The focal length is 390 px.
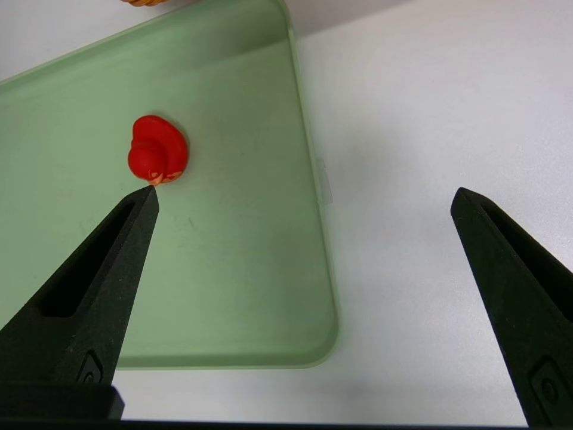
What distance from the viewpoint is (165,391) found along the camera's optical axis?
0.326m

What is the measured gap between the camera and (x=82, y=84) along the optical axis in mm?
329

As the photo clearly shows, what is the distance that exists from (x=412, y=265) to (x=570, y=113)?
125 millimetres

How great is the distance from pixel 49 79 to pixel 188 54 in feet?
0.480

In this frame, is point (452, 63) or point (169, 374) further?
point (169, 374)

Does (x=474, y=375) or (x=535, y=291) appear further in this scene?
(x=474, y=375)

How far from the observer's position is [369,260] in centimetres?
26.7

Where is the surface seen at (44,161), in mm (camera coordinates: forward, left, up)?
(349, 225, 50)

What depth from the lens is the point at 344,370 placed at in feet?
0.909

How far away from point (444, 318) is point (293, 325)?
0.104 meters

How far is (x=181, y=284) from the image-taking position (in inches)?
12.29

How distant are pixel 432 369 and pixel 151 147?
0.805ft

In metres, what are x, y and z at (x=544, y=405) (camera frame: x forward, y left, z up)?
(0.075, -0.049, -0.037)

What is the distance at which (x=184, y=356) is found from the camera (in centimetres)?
31.5

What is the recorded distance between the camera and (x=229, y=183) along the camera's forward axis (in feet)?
0.962

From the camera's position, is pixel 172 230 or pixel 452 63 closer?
pixel 452 63

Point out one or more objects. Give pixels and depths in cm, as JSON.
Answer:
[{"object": "tray", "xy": [243, 298], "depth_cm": 29.6}]

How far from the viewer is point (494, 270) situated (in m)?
0.094
